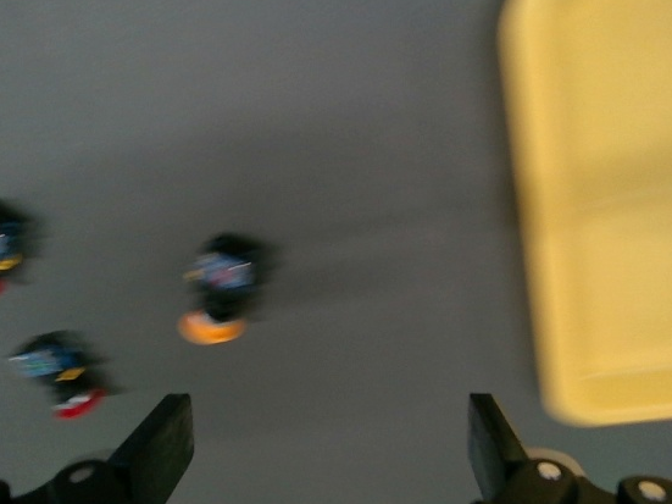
Determine whether the spot at (310, 354) or the spot at (28, 476) is closer to the camera.

spot at (310, 354)

which one is more distant the spot at (40, 12) or the spot at (365, 319)

spot at (365, 319)

camera to the spot at (627, 454) longer than camera to the spot at (464, 195)? Write 1 for yes and 0 for no.

1

depth of the spot at (218, 267)
Report lengths in centimeters. Leave out the unit.

33.5

